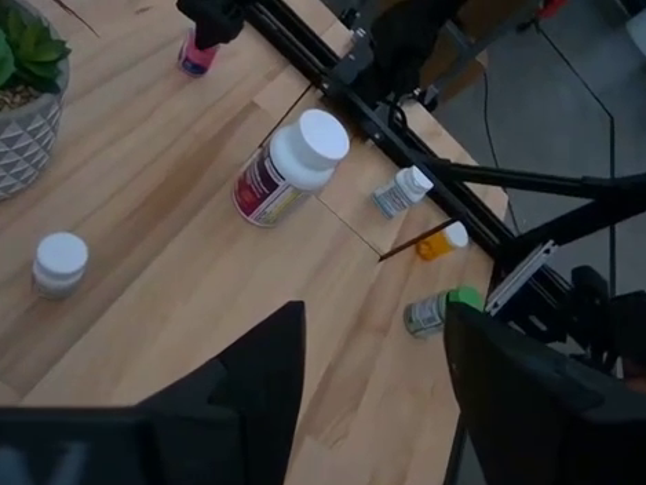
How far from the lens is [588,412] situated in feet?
0.184

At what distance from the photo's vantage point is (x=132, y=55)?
52.8cm

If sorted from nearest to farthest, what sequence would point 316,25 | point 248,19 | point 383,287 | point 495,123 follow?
point 383,287 → point 248,19 → point 316,25 → point 495,123

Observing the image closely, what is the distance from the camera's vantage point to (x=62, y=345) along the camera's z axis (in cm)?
37.6

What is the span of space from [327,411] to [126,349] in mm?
229

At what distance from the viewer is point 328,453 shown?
47.0cm

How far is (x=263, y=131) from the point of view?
59.6cm

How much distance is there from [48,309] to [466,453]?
0.514 meters

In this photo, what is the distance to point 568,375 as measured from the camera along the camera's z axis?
6.7cm

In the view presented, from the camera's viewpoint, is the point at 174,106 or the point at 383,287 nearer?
the point at 174,106

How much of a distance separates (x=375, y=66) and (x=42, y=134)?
1.467 feet

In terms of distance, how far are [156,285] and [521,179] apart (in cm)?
53.6

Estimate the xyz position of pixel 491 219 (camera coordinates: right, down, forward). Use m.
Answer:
(0.304, -0.041, 0.795)

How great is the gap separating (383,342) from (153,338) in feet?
0.974

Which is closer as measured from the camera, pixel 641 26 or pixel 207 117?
pixel 207 117

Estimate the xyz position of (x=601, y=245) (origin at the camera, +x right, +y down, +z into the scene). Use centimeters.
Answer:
(208.0, 2.6, 323.7)

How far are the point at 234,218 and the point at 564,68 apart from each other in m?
4.901

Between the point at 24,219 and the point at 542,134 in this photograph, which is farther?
the point at 542,134

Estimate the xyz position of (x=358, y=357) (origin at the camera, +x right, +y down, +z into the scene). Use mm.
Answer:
(44, 140, 540)

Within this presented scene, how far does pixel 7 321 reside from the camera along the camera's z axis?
361 millimetres

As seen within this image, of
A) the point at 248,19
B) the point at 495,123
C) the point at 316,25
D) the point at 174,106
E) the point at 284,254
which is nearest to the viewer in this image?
the point at 284,254

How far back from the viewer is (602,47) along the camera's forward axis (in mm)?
5018

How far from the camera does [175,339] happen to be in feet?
1.262
